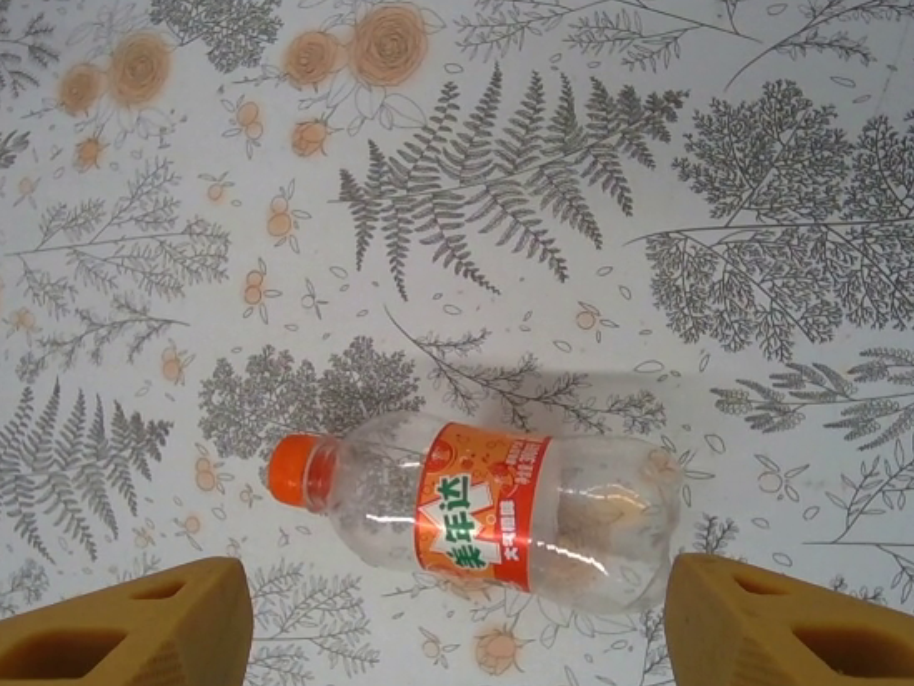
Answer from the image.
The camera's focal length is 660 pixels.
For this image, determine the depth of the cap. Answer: about 26.5 cm
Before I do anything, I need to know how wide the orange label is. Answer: about 4.0 cm
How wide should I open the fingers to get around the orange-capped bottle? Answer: about 5.3 cm
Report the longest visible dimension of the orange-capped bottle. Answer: about 15.9 cm
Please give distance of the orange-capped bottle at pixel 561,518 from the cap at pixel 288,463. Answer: about 11.0 cm
